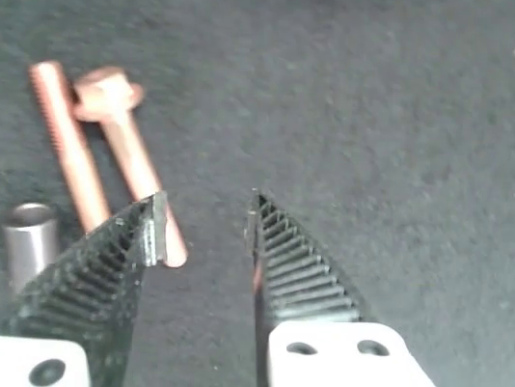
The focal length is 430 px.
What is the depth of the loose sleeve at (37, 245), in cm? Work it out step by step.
Real size ≈ 1.6 cm
Opposite edges: (7, 250), (59, 242)
Size in the image = √((59 − 7)² + (250 − 242)²) = 53 px
Distance from the camera = focal length × real size ÷ size in the image = 430 × 1.6 ÷ 53 = 13.0 cm
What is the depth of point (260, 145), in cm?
14.6
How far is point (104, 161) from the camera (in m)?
0.142
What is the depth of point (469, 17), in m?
0.138
